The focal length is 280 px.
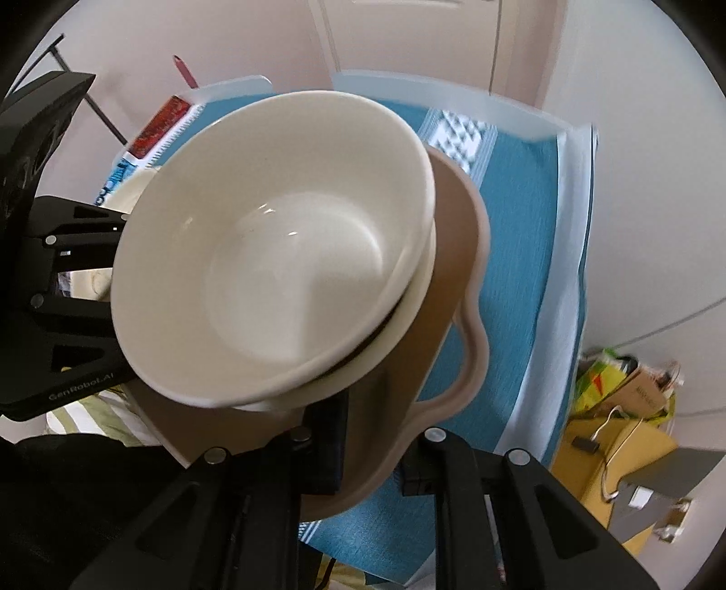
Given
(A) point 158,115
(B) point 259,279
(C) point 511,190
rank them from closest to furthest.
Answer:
(B) point 259,279 → (C) point 511,190 → (A) point 158,115

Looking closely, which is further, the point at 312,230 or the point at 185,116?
the point at 185,116

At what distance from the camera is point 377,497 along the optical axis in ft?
0.402

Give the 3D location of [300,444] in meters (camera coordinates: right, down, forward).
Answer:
(-0.018, 0.043, 0.072)

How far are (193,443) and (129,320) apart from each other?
5.3 cm

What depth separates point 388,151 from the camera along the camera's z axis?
3.21 inches

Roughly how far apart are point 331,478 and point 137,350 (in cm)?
6.6

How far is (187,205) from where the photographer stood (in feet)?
0.326

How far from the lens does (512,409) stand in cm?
12.6

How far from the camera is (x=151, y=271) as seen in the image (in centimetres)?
8.6

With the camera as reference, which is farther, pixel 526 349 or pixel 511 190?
pixel 511 190

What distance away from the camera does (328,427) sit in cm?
8.0

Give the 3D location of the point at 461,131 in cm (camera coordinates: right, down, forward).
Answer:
(9.4, -15.5, 21.2)

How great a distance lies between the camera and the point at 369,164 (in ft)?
0.308

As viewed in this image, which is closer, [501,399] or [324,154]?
[324,154]

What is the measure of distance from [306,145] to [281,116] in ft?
0.055

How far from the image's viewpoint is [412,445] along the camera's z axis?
7.6 centimetres

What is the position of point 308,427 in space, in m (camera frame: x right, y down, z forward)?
(-0.016, 0.040, 0.079)

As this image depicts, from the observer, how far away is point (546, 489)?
1.86 inches

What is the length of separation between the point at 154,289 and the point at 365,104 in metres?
0.102

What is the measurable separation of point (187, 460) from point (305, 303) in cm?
7.7

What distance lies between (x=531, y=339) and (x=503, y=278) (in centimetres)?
4.1

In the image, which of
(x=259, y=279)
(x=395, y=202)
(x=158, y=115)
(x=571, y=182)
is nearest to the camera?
(x=395, y=202)
